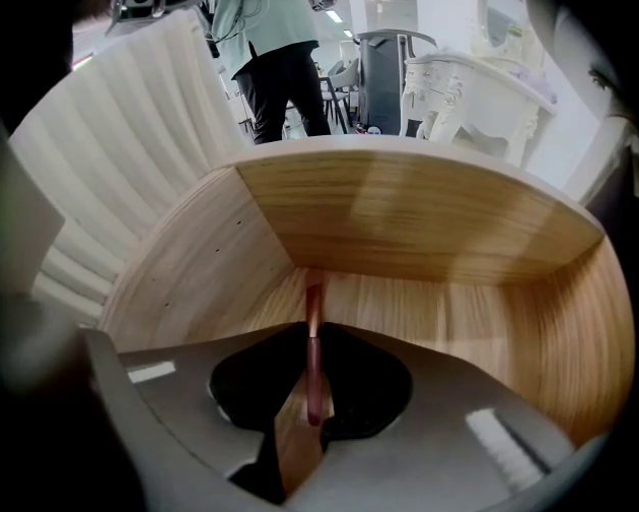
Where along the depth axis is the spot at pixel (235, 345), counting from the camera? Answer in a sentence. The spot at pixel (235, 345) lies at roughly 6.9 cm from the camera.
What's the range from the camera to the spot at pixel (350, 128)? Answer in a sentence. Seen from the camera, the spot at pixel (350, 128) lies at a depth of 152.2 cm.
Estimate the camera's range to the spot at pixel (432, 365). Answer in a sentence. Measured from the camera, the spot at pixel (432, 365) is 5.1 cm away.
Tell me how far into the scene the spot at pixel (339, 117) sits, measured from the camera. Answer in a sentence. The camera is separated from the spot at pixel (339, 117) by 126.5 cm.
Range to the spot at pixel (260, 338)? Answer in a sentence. The spot at pixel (260, 338) sits 8.4 cm from the camera.
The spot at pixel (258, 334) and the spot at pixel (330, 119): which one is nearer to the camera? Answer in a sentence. Between the spot at pixel (258, 334) and the spot at pixel (330, 119), the one that comes first in depth is the spot at pixel (258, 334).
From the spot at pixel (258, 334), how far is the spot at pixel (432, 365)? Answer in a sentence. From the spot at pixel (258, 334) to the spot at pixel (432, 365) it is 9.8 cm.
